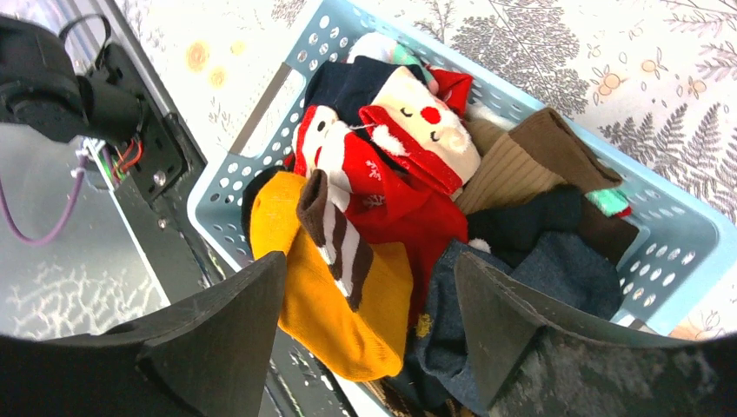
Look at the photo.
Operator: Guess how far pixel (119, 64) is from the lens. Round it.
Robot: Roughly 44 centimeters from the viewpoint.
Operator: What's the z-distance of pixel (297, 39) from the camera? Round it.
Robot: Pixel (297, 39) sits about 27 centimeters away.
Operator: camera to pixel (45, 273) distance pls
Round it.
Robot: The camera is 49 centimeters from pixel (45, 273).
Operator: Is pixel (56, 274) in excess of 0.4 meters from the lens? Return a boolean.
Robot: true
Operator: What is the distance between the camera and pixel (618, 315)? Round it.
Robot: That's 22 centimeters.
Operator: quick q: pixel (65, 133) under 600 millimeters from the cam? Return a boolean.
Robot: true
